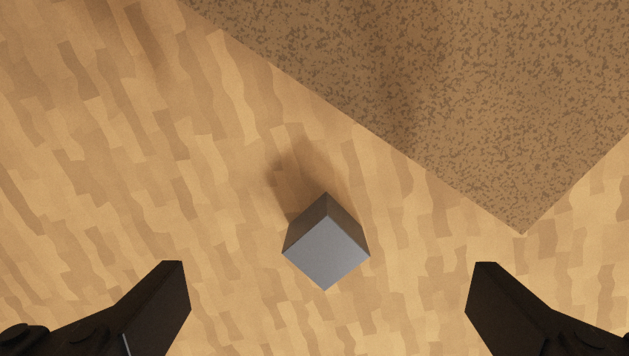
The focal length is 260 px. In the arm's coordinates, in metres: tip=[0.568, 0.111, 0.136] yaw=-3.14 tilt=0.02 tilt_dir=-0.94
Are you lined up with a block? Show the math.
Block: pixel (325, 242)
Where the gripper would land: (325, 229)
Error right in the picture: about 0.000 m
Error up in the picture: about -0.006 m
Picture right, in the arm's axes = (cos(yaw), sin(yaw)) = (cos(-3.14), sin(-3.14)) = (-1.000, -0.002)
Picture up, in the arm's axes = (-sin(yaw), cos(yaw)) = (0.002, -1.000)
Move = error right * picture right + error up * picture up = 0.000 * (-1.000, -0.002) + (-0.006) * (0.002, -1.000) = (0.000, 0.006) m
New position = tip + move = (0.568, 0.111) + (0.000, 0.006) = (0.568, 0.117) m
Distance to move = sqrt(0.000^2 + 0.006^2) = 0.006 m
Lined up (within 0.02 m)? 0.006 < 0.02, so yes
